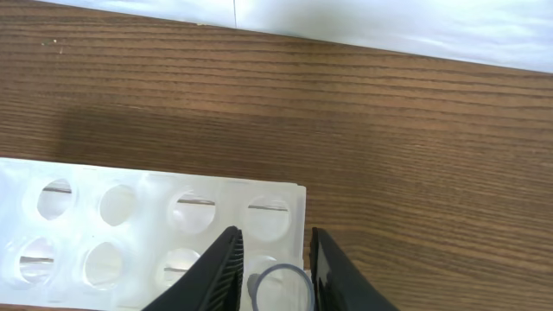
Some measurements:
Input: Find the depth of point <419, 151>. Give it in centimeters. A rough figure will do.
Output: 23 cm
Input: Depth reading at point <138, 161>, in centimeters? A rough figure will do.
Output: 21 cm
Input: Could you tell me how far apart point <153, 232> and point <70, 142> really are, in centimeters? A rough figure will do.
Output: 15 cm
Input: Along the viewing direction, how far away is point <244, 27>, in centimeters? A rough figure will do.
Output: 24 cm
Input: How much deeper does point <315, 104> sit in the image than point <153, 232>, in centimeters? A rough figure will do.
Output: 12 cm
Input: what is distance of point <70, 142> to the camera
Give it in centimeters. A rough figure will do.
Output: 21 cm
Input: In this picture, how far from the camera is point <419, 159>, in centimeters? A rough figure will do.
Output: 23 cm
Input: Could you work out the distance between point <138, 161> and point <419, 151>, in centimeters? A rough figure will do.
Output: 22 cm
